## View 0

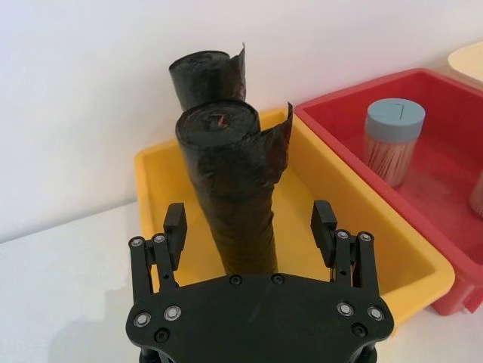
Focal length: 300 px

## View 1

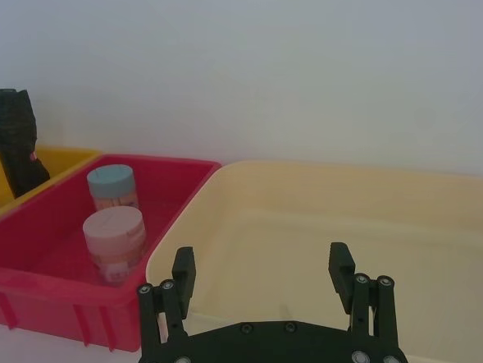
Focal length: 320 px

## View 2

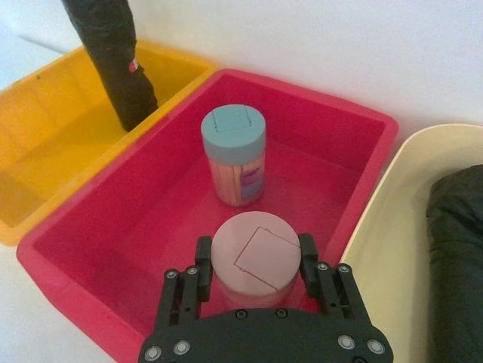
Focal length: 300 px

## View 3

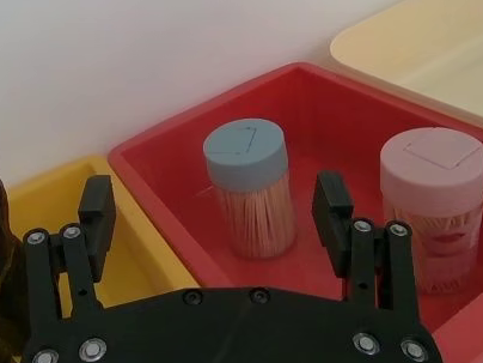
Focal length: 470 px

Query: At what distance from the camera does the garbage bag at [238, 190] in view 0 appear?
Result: around 160 millimetres
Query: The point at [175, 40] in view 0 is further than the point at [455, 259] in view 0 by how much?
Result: around 78 millimetres
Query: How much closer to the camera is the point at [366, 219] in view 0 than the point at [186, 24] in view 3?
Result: 108 millimetres
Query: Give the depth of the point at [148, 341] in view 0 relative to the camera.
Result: around 96 millimetres
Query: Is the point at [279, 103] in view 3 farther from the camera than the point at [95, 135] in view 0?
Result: yes
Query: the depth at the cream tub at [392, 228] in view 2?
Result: around 250 millimetres
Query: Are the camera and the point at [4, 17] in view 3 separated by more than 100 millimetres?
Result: yes
